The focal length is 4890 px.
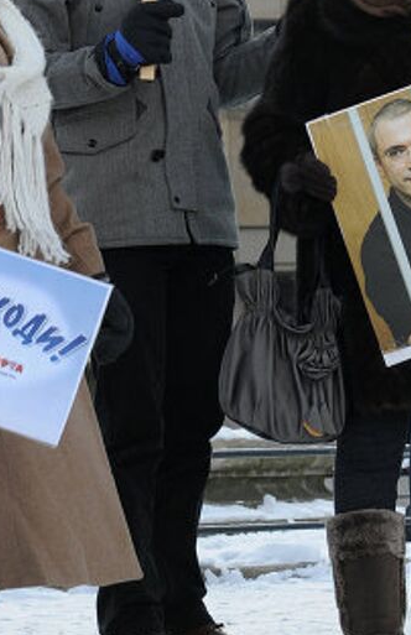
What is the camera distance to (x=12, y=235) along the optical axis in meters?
11.2

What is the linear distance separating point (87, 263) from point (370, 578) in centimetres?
104

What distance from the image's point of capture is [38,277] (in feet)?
32.4

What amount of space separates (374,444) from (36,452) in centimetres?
81

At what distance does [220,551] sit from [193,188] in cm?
621

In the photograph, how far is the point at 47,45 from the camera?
471 inches

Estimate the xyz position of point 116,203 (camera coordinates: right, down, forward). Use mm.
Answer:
(-212, -273, 11737)

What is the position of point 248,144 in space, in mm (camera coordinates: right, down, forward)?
(100, -406, 11452)

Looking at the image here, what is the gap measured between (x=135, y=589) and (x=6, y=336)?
5.48 feet

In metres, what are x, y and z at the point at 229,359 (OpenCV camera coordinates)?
(0.06, 0.10, 11.20)

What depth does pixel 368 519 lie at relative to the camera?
1089 centimetres

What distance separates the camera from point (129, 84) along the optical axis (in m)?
11.7

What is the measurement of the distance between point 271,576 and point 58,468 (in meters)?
6.10

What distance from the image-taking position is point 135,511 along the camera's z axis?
11.5m

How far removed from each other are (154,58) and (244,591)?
5094 mm

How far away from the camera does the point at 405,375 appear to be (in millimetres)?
11079

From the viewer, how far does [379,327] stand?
11.1 meters

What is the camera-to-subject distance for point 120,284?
38.3 feet
